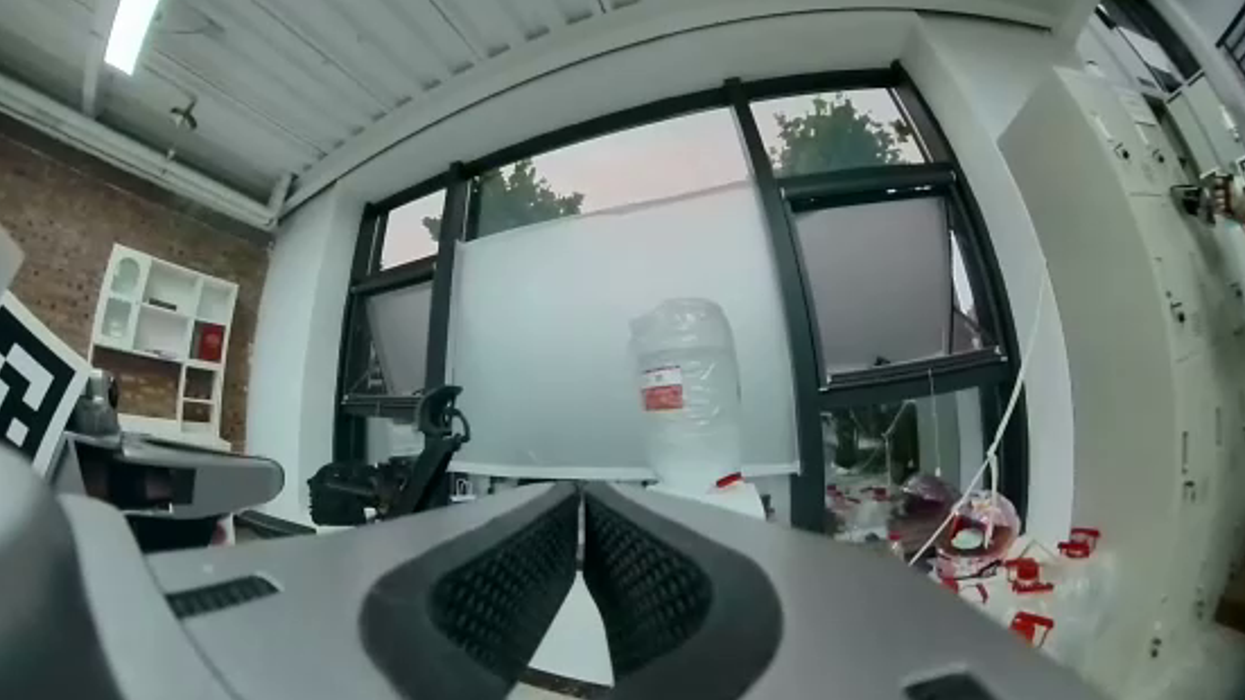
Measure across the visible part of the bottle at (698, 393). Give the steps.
Actual size ≈ 22.8 cm
Edges: (641, 401), (737, 388)
Apparent size = √((737 - 641)² + (401 - 388)²) = 97 px
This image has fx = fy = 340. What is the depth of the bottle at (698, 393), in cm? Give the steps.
Depth = focal length × actual size / apparent size = 340 × 22.8 / 97 = 79.9 cm
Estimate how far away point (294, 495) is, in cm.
160.7
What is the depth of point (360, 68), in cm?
152.1
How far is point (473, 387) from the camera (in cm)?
168.4
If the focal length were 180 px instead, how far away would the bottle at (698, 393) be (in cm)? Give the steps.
Depth = focal length × actual size / apparent size = 180 × 22.8 / 97 = 42.3 cm
